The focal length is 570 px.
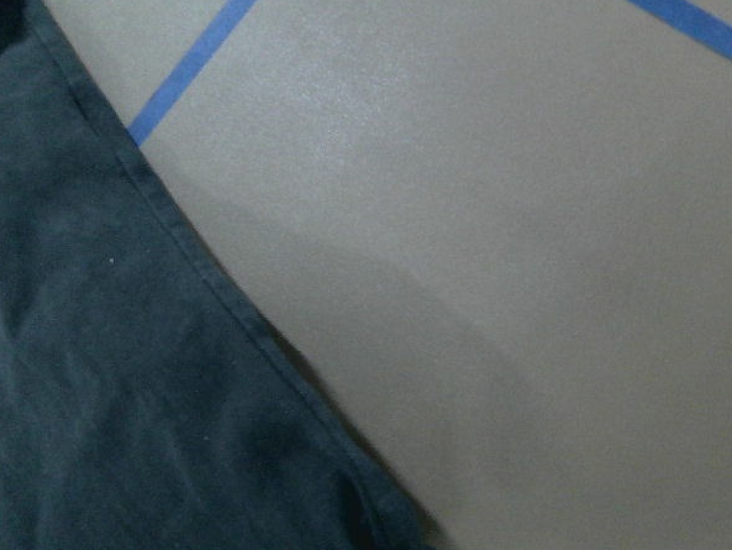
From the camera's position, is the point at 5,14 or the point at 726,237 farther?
the point at 5,14

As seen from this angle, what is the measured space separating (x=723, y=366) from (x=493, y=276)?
0.234ft

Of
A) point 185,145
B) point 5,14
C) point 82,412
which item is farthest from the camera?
point 5,14

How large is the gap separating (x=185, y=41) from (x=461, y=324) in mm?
155

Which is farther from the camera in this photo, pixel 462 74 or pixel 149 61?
pixel 149 61

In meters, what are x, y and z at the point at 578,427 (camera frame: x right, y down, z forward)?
(0.064, 0.046, 0.170)

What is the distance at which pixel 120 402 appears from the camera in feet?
0.621

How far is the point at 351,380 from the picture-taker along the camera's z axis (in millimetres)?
189

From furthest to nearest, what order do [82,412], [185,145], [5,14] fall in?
[5,14], [185,145], [82,412]

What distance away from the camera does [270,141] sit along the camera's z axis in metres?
0.211

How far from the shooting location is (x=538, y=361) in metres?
0.176

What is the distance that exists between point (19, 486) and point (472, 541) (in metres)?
0.158

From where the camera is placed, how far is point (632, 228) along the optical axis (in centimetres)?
17.5

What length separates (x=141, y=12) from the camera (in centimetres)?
23.6

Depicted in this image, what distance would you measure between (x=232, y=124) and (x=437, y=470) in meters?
0.143

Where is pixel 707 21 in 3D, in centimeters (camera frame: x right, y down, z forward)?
(10.9, -8.0, 17.9)

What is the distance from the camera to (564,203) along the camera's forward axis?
181 millimetres

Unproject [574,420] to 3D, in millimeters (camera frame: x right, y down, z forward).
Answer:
(63, 44, 171)

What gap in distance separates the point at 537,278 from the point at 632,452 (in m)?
0.058

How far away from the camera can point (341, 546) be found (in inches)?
6.62

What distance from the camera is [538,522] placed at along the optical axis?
169mm

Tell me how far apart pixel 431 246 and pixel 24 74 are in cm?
17.6

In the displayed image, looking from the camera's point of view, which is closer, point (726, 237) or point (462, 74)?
point (726, 237)
